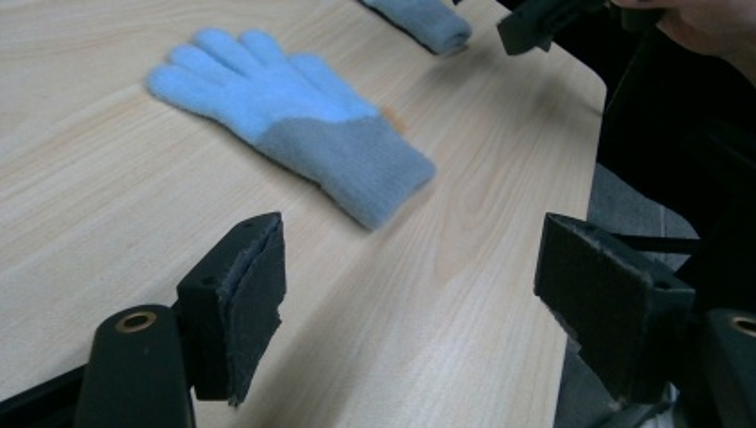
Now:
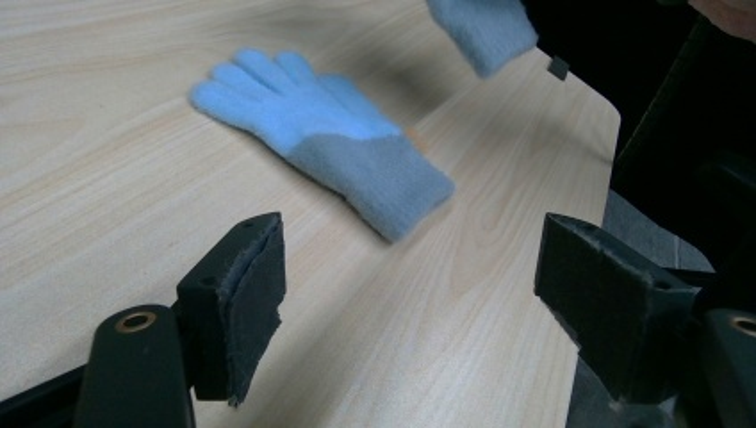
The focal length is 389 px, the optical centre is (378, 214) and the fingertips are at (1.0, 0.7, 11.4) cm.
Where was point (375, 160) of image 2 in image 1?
[351, 144]
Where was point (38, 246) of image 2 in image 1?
out of view
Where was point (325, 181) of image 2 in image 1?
[297, 168]
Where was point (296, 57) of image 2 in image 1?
[264, 37]
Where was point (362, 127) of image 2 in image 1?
[337, 109]
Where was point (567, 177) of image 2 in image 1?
[554, 152]
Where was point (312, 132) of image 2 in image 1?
[282, 117]
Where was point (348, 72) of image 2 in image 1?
[320, 50]
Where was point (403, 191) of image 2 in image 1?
[381, 176]
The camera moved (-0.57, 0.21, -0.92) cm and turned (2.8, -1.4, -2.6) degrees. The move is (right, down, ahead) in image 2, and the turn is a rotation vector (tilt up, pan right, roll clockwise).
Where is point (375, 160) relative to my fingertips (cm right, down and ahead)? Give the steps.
In image 1: (351, 144)
Lens distortion: small
With the camera's turn undone = (351, 144) rotated by (-2.8, 1.4, 2.6) degrees = (363, 163)
Disparity in x = 363 - 375 = -12 px
Pixels from centre = 363 - 378 = -15 px
Depth = (focal length * move right - pixels from centre * move ahead) / disparity = (389 * (-0.57) - (-15) * (-0.92)) / (-12) = (-221.73 - 13.8) / (-12) = -235.53 / (-12) = 19.6 cm
Right of the camera = (x - centre x) * depth / focal length = (375 - 378) * 19.6 / 389 = -0.2 cm
Down from the camera = (y - centre y) * depth / focal length = (160 - 214) * 19.6 / 389 = -2.7 cm
Offset = (right, down, depth) - fingertips = (-0.2, -2.7, 19.6) - (1.0, 0.7, 11.4) = (-1.2, -3.4, 8.2) cm
Would closing now pinch that exact spot? no
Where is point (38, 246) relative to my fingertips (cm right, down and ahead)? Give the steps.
In image 1: out of view, so can't triangulate
Depth by eye ≈ 12.5 cm
Right of the camera ≈ -11.1 cm
Down from the camera ≈ 1.1 cm
Offset = (right, down, depth) - fingertips = (-11.1, 1.1, 12.5) - (1.0, 0.7, 11.4) = (-12.1, 0.4, 1.1) cm
Would closing now pinch that exact spot? no
